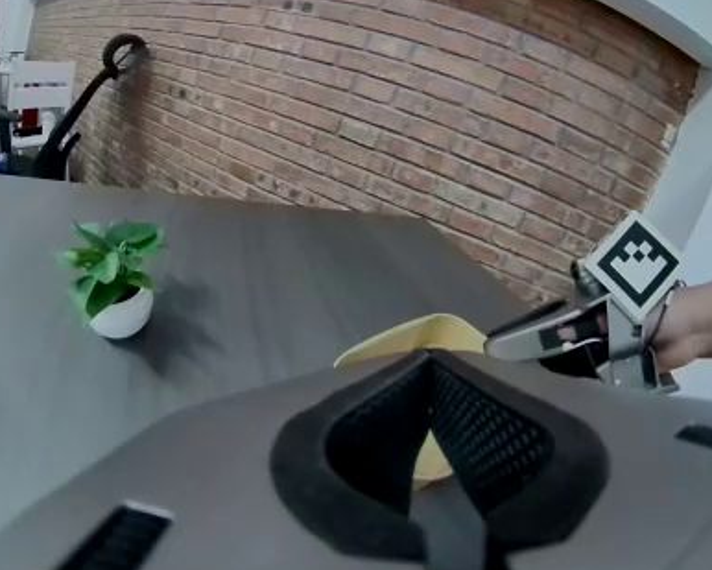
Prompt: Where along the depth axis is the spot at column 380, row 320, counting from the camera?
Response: Approximately 340 mm

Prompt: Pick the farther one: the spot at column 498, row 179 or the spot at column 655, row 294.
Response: The spot at column 498, row 179

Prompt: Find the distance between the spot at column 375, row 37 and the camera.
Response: Approximately 528 mm

